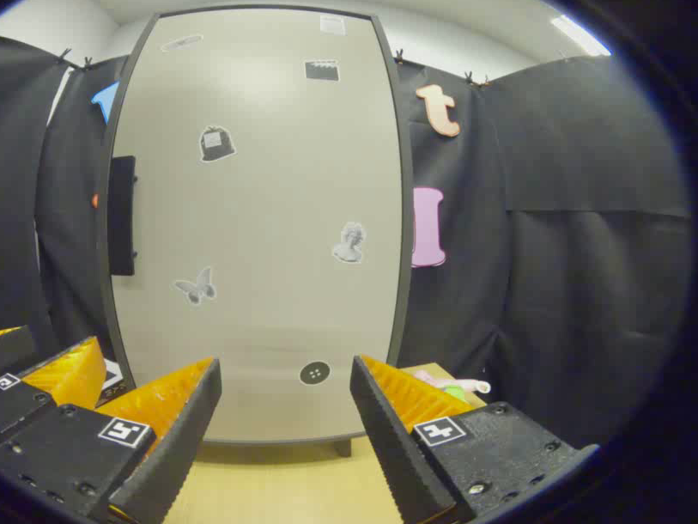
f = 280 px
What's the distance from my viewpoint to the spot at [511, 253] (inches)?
approx. 36.5 in
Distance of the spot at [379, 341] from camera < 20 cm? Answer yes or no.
no
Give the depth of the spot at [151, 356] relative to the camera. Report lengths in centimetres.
approx. 26.3 cm
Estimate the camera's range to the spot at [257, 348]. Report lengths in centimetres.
approx. 30.3 cm
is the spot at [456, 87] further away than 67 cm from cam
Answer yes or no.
yes
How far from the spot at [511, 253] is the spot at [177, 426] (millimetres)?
approx. 1102 mm
